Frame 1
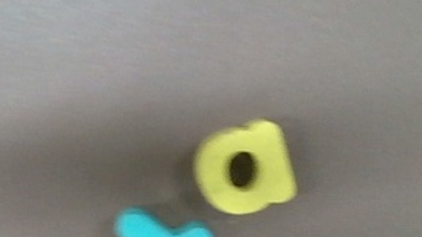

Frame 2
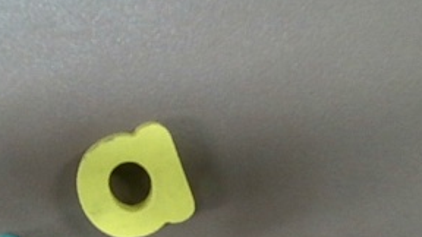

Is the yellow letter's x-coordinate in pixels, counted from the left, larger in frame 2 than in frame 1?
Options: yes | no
no
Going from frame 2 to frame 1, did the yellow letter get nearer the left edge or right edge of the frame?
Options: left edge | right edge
right edge
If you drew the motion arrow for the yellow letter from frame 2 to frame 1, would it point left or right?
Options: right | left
right
